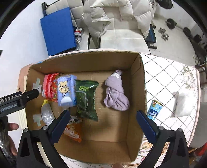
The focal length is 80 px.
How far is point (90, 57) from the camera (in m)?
0.170
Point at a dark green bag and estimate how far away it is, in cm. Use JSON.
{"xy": [86, 98], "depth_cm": 19.6}
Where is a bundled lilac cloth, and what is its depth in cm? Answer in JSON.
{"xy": [115, 95], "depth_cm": 19.6}
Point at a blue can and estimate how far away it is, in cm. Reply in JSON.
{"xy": [154, 110], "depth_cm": 21.4}
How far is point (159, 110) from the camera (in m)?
0.210
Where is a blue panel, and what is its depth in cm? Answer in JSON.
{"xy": [58, 30], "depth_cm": 47.2}
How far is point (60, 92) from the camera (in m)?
0.229
